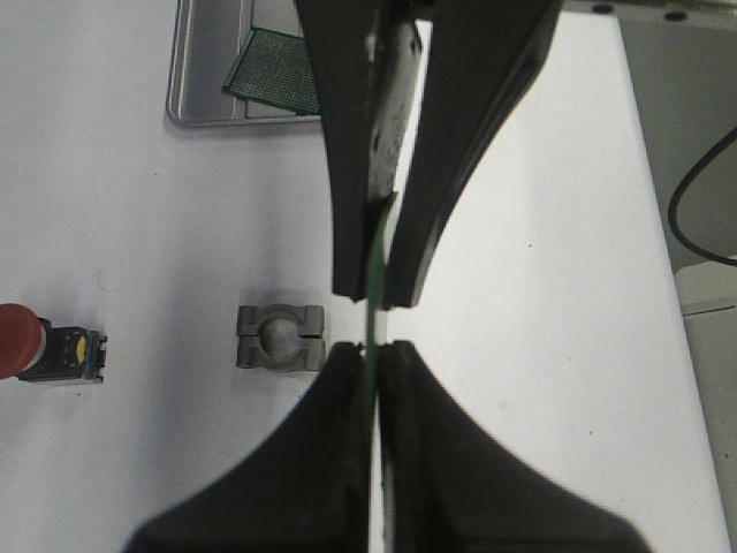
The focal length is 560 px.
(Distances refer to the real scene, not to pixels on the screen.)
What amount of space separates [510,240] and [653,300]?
0.296 ft

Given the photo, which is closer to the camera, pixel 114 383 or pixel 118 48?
pixel 114 383

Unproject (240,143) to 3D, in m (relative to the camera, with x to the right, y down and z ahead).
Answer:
(-0.091, -0.076, 0.399)

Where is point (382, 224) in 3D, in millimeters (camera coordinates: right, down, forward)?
(3, -6, 122)

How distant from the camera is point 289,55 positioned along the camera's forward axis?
417 millimetres

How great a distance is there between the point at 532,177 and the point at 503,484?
33.0 cm

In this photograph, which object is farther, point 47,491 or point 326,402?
point 47,491

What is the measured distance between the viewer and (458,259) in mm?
360

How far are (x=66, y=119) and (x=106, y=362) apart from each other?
0.609 ft

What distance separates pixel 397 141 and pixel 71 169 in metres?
0.35

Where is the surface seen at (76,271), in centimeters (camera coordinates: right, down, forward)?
(-19.3, 1.3, 37.6)

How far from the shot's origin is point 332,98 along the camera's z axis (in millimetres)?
115

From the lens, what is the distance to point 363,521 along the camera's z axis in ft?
0.26

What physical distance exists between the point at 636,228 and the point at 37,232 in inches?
15.51

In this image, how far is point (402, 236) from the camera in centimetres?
11.5

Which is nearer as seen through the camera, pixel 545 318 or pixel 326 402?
pixel 326 402

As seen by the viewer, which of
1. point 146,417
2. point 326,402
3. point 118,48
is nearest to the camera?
point 326,402

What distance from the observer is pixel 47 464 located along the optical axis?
0.34 m

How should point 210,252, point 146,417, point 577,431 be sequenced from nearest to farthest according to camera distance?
point 577,431 < point 146,417 < point 210,252

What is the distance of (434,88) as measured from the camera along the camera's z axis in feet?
0.35

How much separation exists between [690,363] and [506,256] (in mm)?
120

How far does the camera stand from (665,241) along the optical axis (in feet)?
1.17

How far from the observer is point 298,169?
389mm
